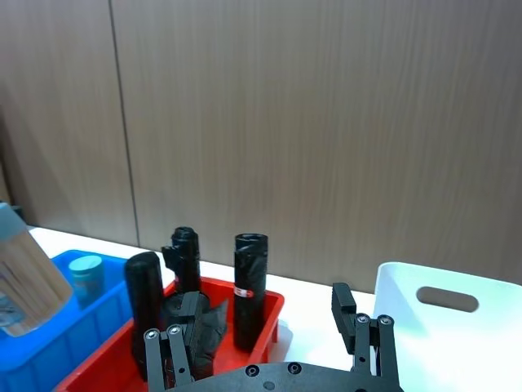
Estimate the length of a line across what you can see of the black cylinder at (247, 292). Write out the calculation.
Real span ≈ 4.1 cm
Opposite edges: (234, 292), (264, 292)
Span in the image = 264 - 234 = 30 px
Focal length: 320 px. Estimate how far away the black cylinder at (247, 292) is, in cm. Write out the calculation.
Distance = focal length × real span / span in the image = 320 × 4.1 / 30 = 43.7 cm
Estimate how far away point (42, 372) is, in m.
0.370
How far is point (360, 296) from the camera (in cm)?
58.6
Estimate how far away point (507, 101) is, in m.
0.440
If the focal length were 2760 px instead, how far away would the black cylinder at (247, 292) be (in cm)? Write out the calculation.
Distance = focal length × real span / span in the image = 2760 × 4.1 / 30 = 377.2 cm
